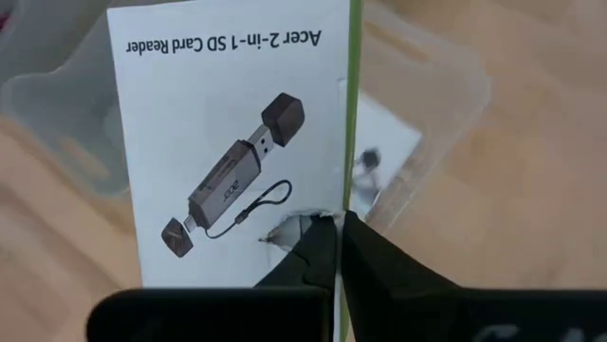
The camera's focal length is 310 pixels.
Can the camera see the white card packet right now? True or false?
true
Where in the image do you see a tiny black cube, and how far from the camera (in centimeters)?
I can't spot any tiny black cube.
